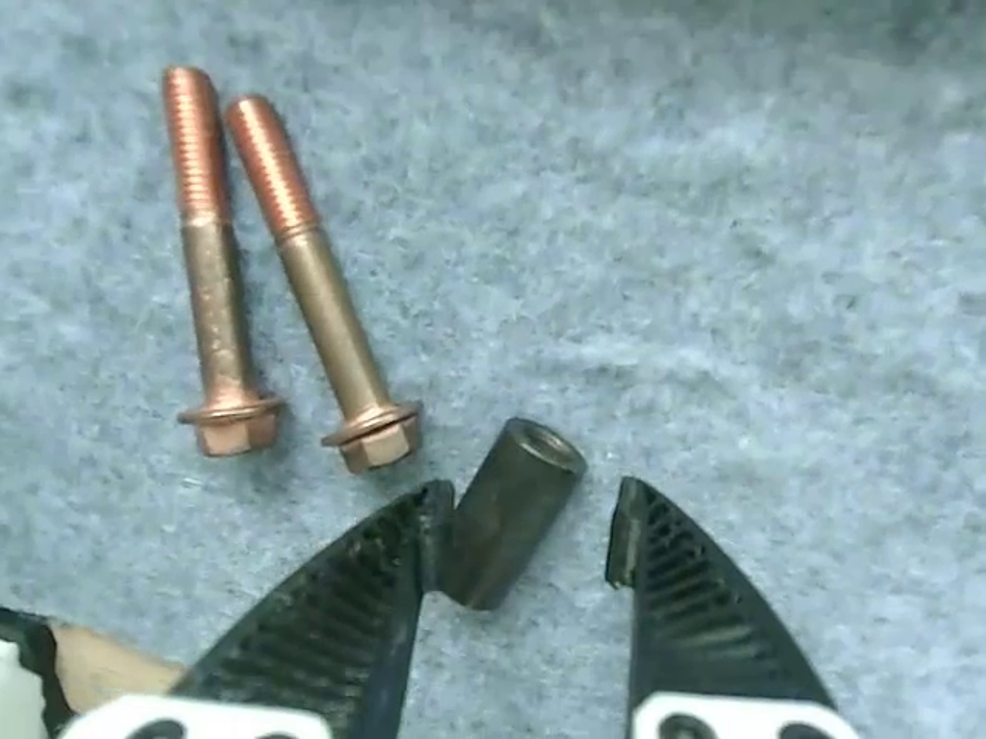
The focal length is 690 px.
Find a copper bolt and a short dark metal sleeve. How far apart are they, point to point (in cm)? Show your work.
Copper bolt: pixel (234, 422), depth ≈ 13.4 cm
Short dark metal sleeve: pixel (529, 476), depth ≈ 12.4 cm
Offset in the image plane ≈ 5.7 cm
Depth offset = 13.4 - 12.4 = 1.0 cm
Straight-line distance = √(offset in the image plane² + depth offset²) = √(5.7² + 1.0²) = 5.8 cm
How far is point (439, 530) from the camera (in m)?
0.12
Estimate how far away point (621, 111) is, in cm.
12.5
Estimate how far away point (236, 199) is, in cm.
14.0
